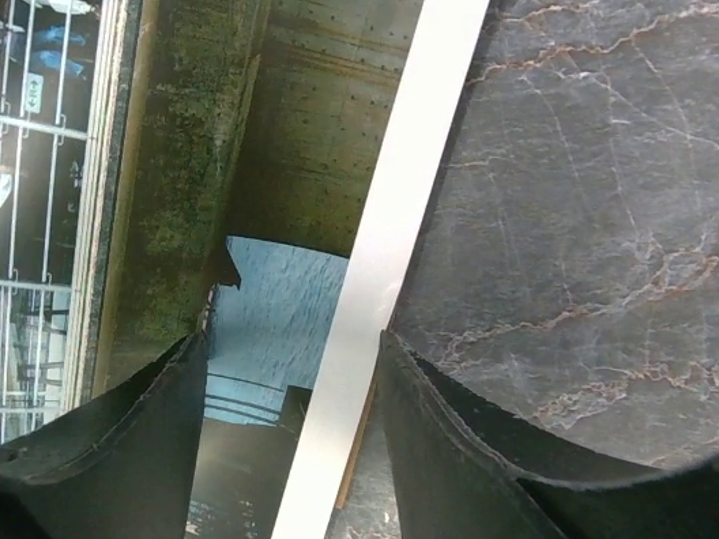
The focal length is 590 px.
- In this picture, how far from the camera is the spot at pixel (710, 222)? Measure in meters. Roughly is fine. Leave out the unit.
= 0.14
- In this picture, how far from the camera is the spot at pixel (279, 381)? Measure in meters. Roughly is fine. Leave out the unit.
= 0.15
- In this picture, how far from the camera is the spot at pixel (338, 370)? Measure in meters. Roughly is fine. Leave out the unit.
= 0.15
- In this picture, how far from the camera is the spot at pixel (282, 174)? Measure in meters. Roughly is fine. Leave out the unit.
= 0.14
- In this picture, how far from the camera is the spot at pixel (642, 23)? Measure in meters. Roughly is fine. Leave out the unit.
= 0.13
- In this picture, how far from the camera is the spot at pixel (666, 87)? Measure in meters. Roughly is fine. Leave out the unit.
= 0.14
